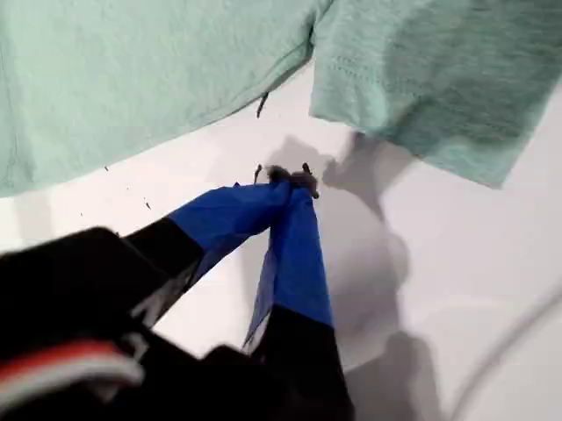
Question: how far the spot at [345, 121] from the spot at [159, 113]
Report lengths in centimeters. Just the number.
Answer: 9.8

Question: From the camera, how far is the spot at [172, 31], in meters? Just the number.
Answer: 0.198

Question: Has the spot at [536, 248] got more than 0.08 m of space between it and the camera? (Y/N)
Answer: Y

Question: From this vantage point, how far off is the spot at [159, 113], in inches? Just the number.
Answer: 8.3

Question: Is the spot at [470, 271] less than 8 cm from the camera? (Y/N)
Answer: N

